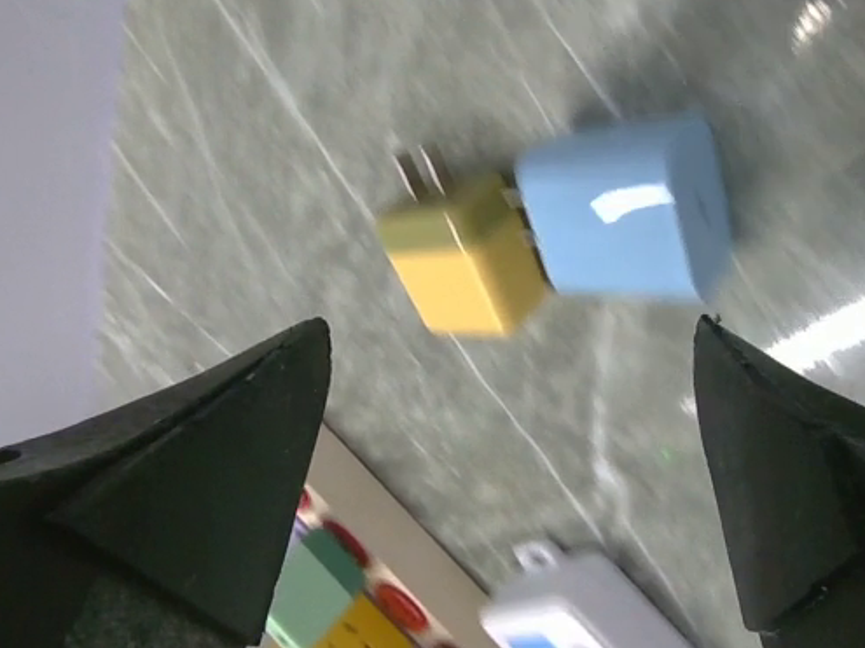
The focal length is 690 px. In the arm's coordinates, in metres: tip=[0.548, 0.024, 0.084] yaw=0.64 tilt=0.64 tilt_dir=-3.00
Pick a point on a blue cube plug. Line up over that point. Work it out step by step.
Blue cube plug: pixel (633, 208)
Where the gripper would land: (587, 264)
Gap right in the picture ≈ 0.012 m
Gap up in the picture ≈ 0.019 m
Picture right, in the arm's axes = (cos(yaw), sin(yaw)) = (cos(0.64), sin(0.64)) = (0.802, 0.597)
Picture up, in the arm's axes = (-sin(yaw), cos(yaw)) = (-0.597, 0.802)
Move = gap right × picture right + gap up × picture up = 0.012 × (0.802, 0.597) + 0.019 × (-0.597, 0.802) = (-0.002, 0.022) m
Target = tip + move = (0.548, 0.024) + (-0.002, 0.022) = (0.546, 0.046) m
Length of the move = √((-0.002)² + 0.022²) = 0.022 m
Lined up before moving (within 0.02 m)? 0.022 ≥ 0.02, so no
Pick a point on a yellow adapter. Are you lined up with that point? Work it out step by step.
Yellow adapter: pixel (458, 266)
Where the gripper would land: (587, 264)
Gap right in the picture ≈ -0.043 m
Gap up in the picture ≈ -0.018 m
Picture right, in the arm's axes = (cos(yaw), sin(yaw)) = (cos(0.64), sin(0.64)) = (0.802, 0.597)
Picture up, in the arm's axes = (-sin(yaw), cos(yaw)) = (-0.597, 0.802)
Move = gap right × picture right + gap up × picture up = -0.043 × (0.802, 0.597) + (-0.018) × (-0.597, 0.802) = (-0.024, -0.040) m
Target = tip + move = (0.548, 0.024) + (-0.024, -0.040) = (0.524, -0.016) m
Length of the move = √((-0.024)² + (-0.040)²) = 0.047 m
Lined up (within 0.02 m)? 0.047 ≥ 0.02, so no
